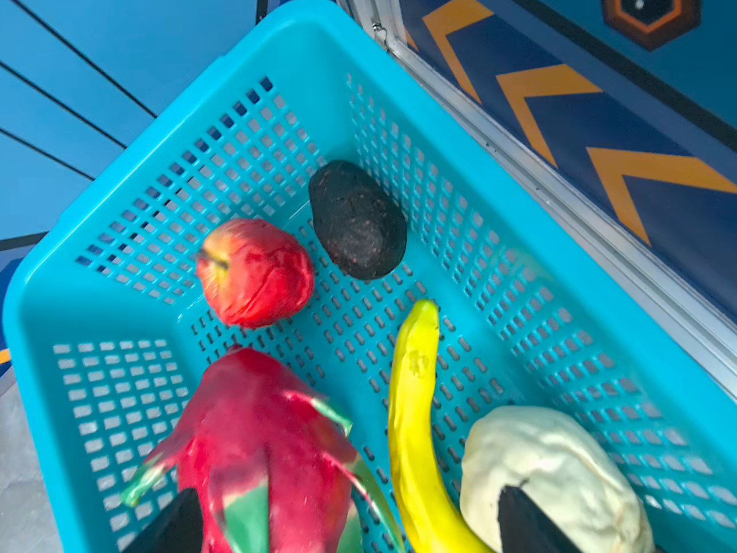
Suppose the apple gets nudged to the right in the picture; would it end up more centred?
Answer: yes
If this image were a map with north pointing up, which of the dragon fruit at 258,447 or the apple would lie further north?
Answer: the apple
